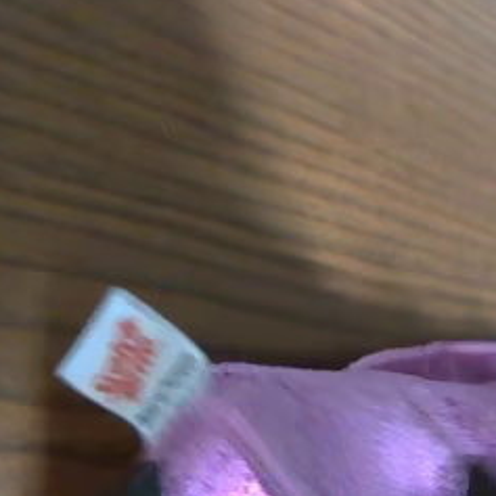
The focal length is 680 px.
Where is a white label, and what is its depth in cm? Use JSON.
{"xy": [134, 363], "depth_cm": 14.8}
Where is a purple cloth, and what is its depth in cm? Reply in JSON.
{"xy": [317, 459], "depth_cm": 15.4}
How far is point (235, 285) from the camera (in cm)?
16.7
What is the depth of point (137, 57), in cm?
15.0
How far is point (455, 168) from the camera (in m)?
0.227
